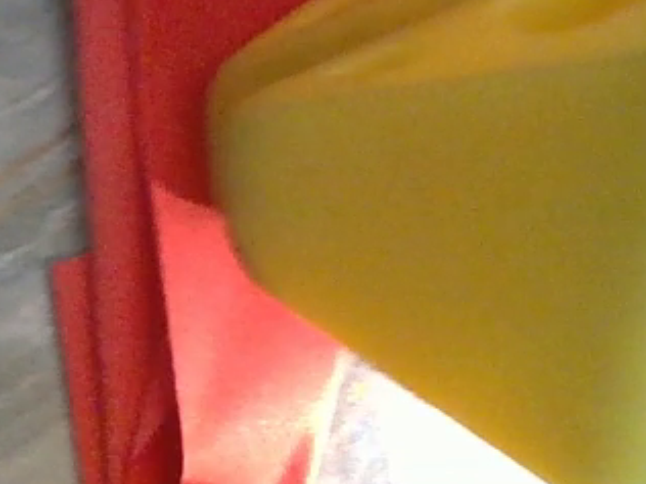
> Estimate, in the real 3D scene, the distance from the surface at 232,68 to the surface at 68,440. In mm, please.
Around 37 mm, point to point.
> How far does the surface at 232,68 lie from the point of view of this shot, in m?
Maybe 0.072 m.
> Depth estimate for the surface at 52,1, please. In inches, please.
The depth is 2.5 in.
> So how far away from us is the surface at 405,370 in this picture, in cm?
About 6.0 cm from the camera.
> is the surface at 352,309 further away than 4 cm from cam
yes
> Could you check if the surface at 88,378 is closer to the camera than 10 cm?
yes
